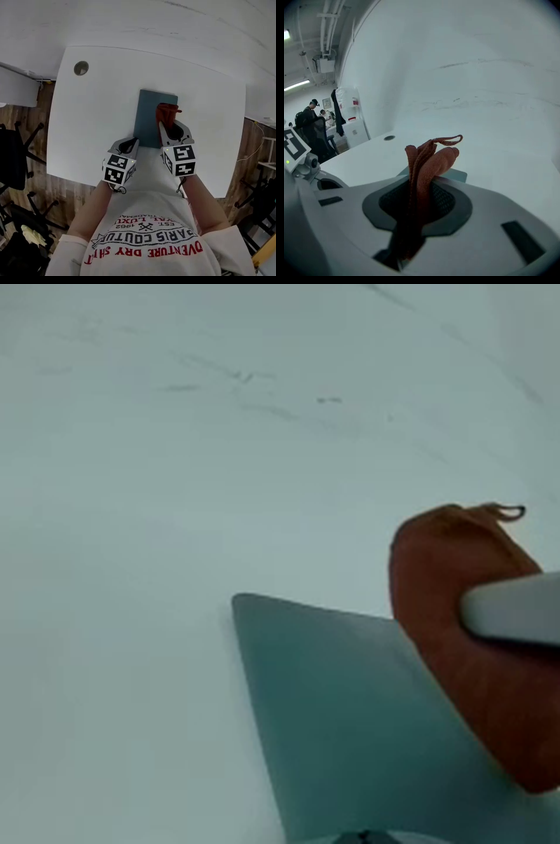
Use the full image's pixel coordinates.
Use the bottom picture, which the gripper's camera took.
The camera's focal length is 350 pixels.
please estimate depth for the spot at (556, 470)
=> 45.3 cm, roughly.
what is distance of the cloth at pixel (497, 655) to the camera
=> Its depth is about 13.0 cm.
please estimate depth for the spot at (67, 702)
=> It's roughly 15.3 cm from the lens.
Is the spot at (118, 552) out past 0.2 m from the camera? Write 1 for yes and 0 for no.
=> 1
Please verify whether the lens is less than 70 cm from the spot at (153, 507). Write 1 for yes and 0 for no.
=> 1
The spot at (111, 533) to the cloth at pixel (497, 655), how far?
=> Somewhere around 32.6 cm.
